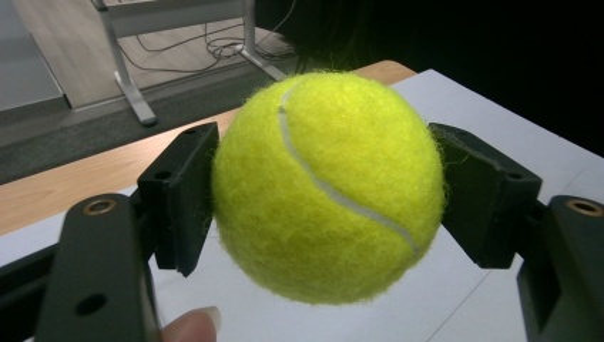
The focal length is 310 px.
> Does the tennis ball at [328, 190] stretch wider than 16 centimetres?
No
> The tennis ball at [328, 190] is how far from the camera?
Approximately 2.9 inches
